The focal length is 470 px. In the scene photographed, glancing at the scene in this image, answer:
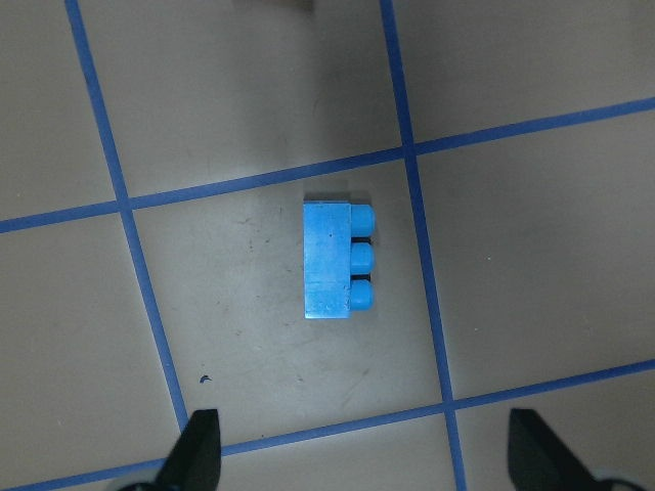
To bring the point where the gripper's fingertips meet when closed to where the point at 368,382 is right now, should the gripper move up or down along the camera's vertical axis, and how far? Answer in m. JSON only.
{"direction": "down", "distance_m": 0.064}

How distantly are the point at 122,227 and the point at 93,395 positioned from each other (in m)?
0.153

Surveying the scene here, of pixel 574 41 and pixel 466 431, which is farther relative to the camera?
pixel 466 431

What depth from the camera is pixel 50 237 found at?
0.387 metres

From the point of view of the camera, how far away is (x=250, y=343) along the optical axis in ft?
1.357

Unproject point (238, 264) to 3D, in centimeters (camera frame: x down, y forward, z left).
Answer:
(1.4, 40.0, 7.7)

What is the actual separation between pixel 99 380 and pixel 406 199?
307mm

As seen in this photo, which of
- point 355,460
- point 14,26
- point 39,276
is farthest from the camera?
point 355,460

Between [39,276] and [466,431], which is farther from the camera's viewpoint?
[466,431]

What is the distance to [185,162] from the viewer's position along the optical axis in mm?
382

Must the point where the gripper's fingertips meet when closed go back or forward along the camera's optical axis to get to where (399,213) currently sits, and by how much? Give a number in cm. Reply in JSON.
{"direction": "forward", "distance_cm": 23.9}

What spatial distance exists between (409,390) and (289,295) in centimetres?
14.1

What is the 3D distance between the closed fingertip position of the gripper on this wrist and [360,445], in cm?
30.6

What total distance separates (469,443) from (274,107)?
34.9cm

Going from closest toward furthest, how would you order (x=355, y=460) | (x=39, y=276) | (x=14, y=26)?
(x=14, y=26), (x=39, y=276), (x=355, y=460)

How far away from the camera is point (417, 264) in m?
0.408

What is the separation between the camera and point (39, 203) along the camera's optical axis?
0.382 meters

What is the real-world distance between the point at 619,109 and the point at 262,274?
0.329 metres

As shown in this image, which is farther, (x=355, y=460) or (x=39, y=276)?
(x=355, y=460)

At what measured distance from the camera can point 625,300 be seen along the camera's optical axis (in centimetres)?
42.5

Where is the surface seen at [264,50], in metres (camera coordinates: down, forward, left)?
(-0.153, 0.370, 0.051)

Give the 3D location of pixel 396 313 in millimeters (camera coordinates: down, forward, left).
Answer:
(58, 415, -58)

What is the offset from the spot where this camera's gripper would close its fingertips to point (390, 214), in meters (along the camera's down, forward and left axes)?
(-0.085, 0.239, -0.038)

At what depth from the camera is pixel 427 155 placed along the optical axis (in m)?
0.392

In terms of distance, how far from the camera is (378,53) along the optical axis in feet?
1.229

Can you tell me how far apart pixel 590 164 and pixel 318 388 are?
0.303 meters

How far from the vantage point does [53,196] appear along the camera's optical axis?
38.1 cm
